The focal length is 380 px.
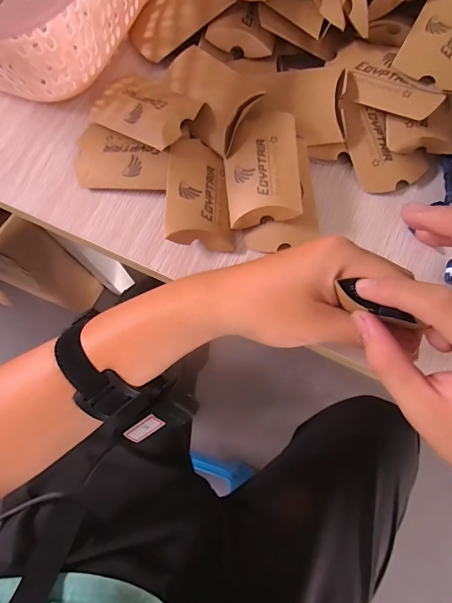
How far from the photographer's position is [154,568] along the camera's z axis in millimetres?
398

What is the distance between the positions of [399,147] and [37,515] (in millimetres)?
483

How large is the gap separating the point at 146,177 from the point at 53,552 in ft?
1.22

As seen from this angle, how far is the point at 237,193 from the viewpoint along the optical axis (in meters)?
0.29

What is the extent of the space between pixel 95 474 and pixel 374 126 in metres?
0.43

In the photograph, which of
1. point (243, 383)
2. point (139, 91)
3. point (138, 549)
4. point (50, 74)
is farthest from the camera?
point (243, 383)

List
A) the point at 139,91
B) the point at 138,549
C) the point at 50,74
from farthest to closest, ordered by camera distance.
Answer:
the point at 138,549 > the point at 139,91 > the point at 50,74

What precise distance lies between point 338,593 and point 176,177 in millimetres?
442

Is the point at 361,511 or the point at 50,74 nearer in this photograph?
the point at 50,74

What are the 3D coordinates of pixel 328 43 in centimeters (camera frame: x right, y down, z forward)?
(8.2, -20.7, 30.8)

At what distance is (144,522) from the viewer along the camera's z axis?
0.41m

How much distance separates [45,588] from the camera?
36.6cm

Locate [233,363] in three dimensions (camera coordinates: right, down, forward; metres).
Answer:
(0.021, 0.166, 1.025)

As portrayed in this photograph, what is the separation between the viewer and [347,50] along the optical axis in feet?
1.01

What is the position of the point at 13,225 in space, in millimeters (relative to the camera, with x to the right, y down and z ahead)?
(-315, -113, 570)

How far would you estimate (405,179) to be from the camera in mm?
309

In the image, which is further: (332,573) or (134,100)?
(332,573)

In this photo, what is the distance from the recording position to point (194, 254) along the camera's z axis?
11.68 inches

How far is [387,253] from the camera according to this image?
304mm

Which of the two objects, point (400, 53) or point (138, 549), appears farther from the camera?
point (138, 549)

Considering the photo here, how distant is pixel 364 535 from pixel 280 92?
0.46m

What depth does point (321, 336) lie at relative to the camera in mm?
229

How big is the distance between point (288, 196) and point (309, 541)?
37.0cm
